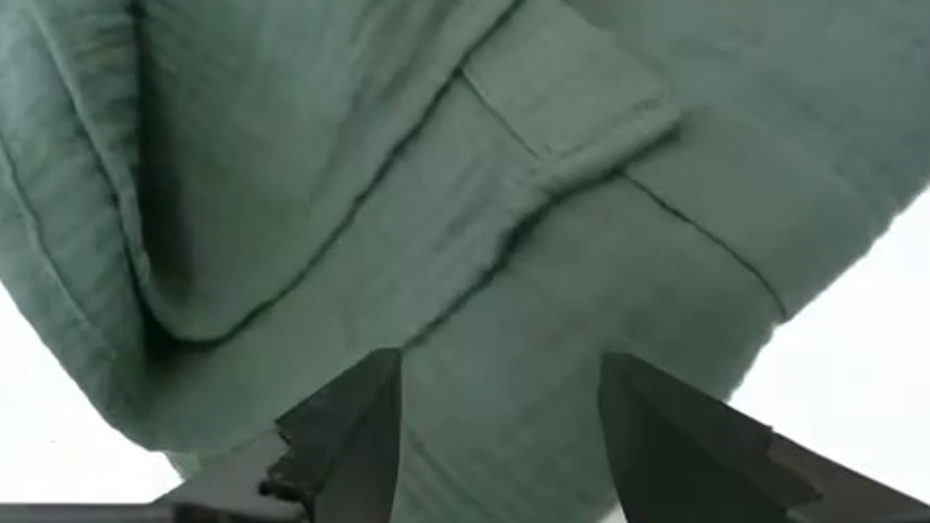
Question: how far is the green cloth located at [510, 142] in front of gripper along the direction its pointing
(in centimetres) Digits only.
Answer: 6

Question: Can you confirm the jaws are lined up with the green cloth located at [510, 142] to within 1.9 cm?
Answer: no

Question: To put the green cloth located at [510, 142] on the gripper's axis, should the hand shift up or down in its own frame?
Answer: up

